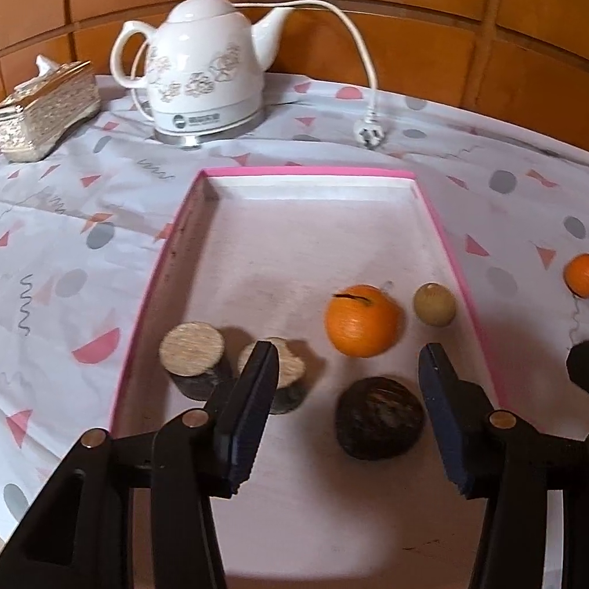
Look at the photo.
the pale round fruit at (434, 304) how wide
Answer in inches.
To grasp the pale round fruit at (434, 304), the gripper must open about 1.1in.
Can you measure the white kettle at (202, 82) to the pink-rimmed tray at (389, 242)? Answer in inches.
Going straight from the white kettle at (202, 82) to the pink-rimmed tray at (389, 242) covers 10.2in.
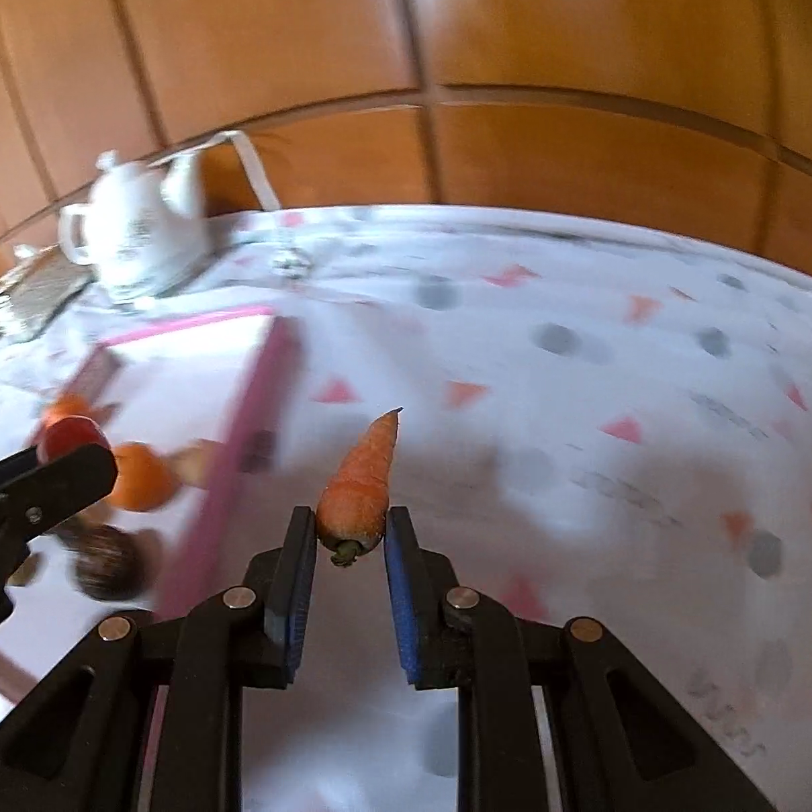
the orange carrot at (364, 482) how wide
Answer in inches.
To grasp the orange carrot at (364, 482), the gripper must open about 0.7in.
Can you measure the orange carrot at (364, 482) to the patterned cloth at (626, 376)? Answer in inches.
Going straight from the orange carrot at (364, 482) to the patterned cloth at (626, 376) covers 8.3in.
